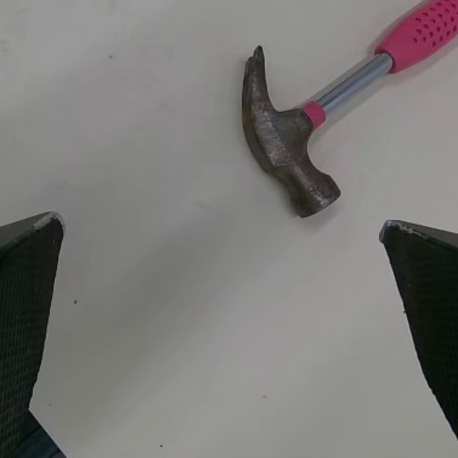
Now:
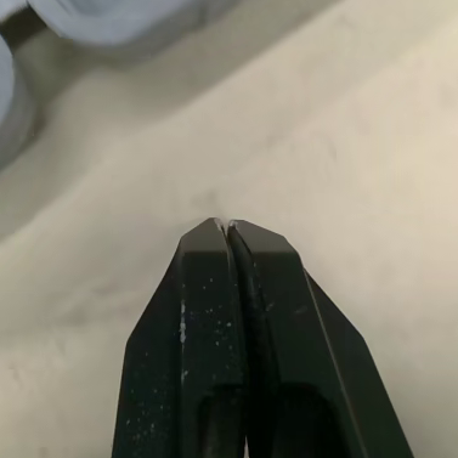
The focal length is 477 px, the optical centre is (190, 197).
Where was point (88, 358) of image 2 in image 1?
out of view
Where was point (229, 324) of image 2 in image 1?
on the gripper
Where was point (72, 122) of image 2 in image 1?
out of view
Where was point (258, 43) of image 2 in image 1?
out of view
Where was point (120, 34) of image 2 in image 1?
out of view
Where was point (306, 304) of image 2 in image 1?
on the gripper
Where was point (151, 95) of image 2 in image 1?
out of view
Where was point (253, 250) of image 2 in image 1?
on the gripper
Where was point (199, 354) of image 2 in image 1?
on the gripper
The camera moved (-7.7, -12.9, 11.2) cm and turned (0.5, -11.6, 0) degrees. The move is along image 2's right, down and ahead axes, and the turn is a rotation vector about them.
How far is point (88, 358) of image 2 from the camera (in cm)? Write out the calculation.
In image 1: out of view, so can't triangulate
Depth by eye ≈ 10.3 cm
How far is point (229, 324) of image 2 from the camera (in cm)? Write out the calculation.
In image 1: it moves with the camera, so can't triangulate
Depth by eye ≈ 6.5 cm
